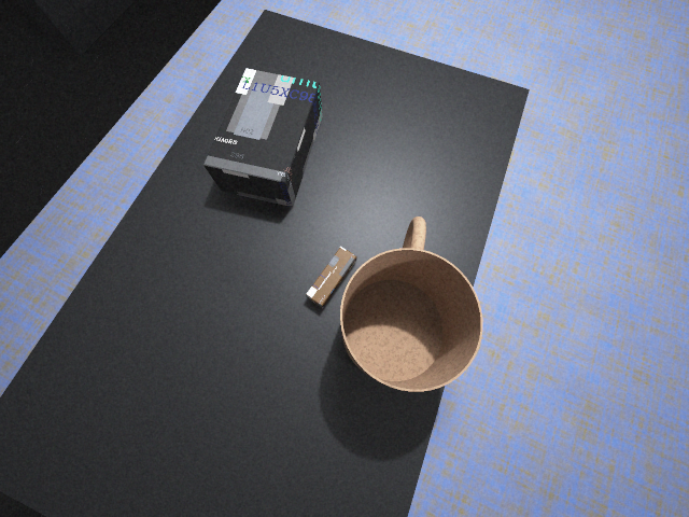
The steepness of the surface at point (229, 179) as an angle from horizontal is 90 deg.
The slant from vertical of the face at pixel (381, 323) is 90 deg.
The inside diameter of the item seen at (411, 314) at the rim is 8.8 cm.
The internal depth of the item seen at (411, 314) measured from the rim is 7.9 cm.
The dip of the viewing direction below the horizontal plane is 72 deg.
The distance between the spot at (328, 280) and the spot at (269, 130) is 14.8 cm.
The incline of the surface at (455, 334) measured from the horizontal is 89 deg.
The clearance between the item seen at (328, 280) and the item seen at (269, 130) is 6.7 cm.
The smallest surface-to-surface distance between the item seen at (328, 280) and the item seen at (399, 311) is 1.7 cm.
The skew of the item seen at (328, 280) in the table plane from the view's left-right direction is 56 deg.
